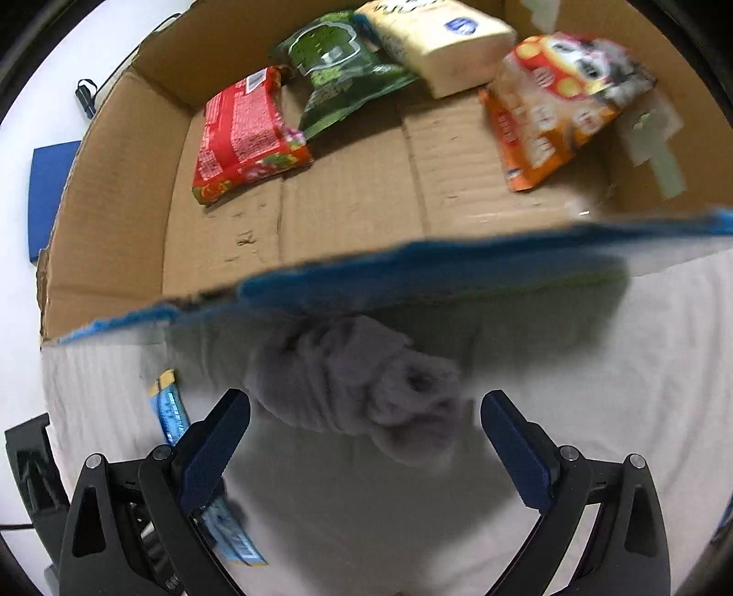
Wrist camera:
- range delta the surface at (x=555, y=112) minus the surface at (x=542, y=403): -34mm
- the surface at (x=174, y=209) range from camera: 188mm
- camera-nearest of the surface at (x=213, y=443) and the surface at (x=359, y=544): The surface at (x=213, y=443)
